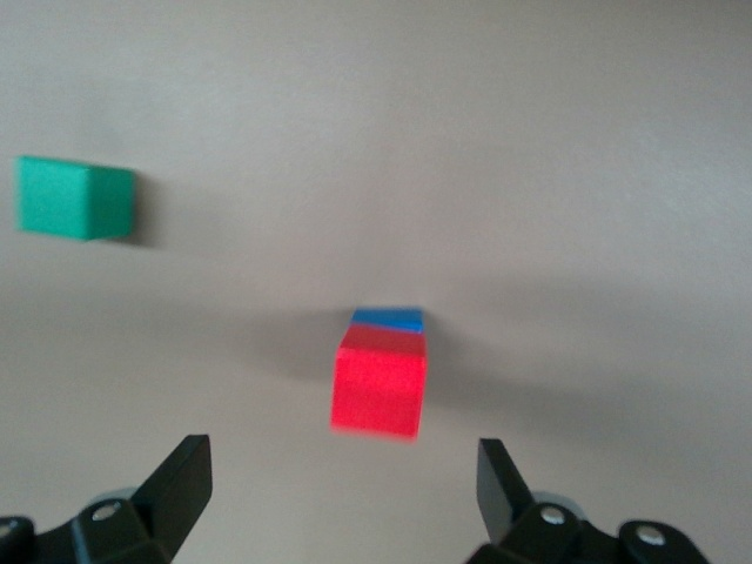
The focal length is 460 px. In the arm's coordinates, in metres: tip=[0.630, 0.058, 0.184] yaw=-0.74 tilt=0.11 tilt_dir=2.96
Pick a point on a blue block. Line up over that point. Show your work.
Blue block: pixel (389, 317)
Where the gripper would land: (372, 364)
Error right in the image ≈ 0.005 m
Error up in the image ≈ 0.009 m
Image right, in the arm's axes = (cos(yaw), sin(yaw)) = (cos(-0.74), sin(-0.74)) = (0.738, -0.674)
Image up, in the arm's axes = (-sin(yaw), cos(yaw)) = (0.674, 0.738)
Move = error right × image right + error up × image up = 0.005 × (0.738, -0.674) + 0.009 × (0.674, 0.738) = (0.010, 0.003) m
Target = tip + move = (0.630, 0.058) + (0.010, 0.003) = (0.640, 0.061) m
Distance to move = √(0.010² + 0.003²) = 0.010 m
Already lined up (within 0.02 m)? 0.010 < 0.02, so yes
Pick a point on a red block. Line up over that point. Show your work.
Red block: pixel (378, 388)
Where the gripper would land: (372, 364)
Error right in the image ≈ 0.003 m
Error up in the image ≈ -0.014 m
Image right, in the arm's axes = (cos(yaw), sin(yaw)) = (cos(-0.74), sin(-0.74)) = (0.738, -0.674)
Image up, in the arm's axes = (-sin(yaw), cos(yaw)) = (0.674, 0.738)
Move = error right × image right + error up × image up = 0.003 × (0.738, -0.674) + (-0.014) × (0.674, 0.738) = (-0.007, -0.012) m
Target = tip + move = (0.630, 0.058) + (-0.007, -0.012) = (0.623, 0.046) m
Distance to move = √((-0.007)² + (-0.012)²) = 0.014 m
Already lined up (within 0.02 m)? 0.014 < 0.02, so yes
